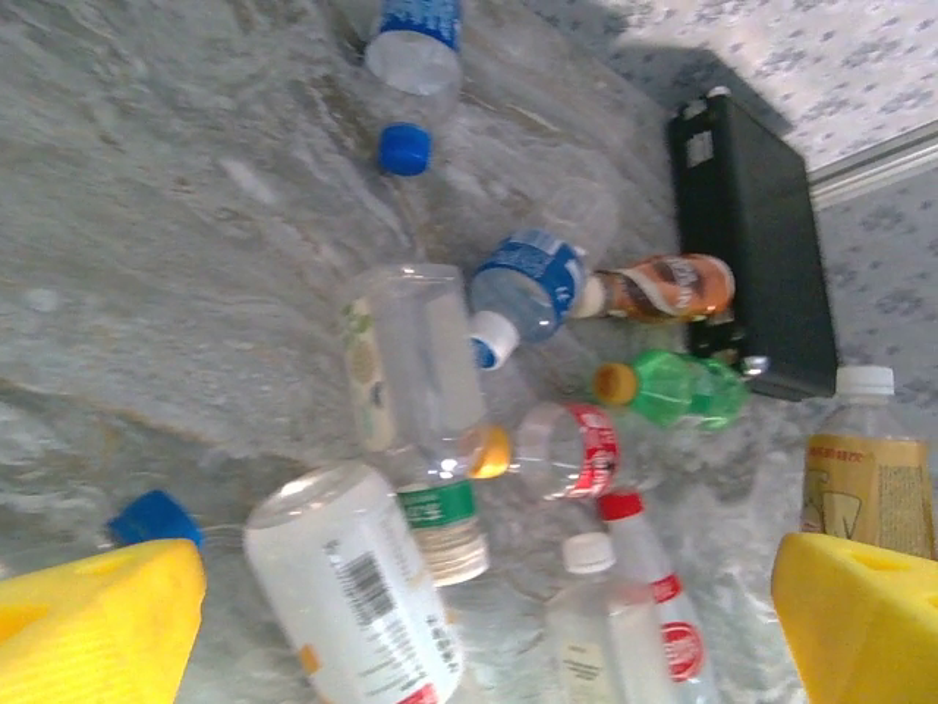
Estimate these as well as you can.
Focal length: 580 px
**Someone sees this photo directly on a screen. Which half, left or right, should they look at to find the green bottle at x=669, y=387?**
right

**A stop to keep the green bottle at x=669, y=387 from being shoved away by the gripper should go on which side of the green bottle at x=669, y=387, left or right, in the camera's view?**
right

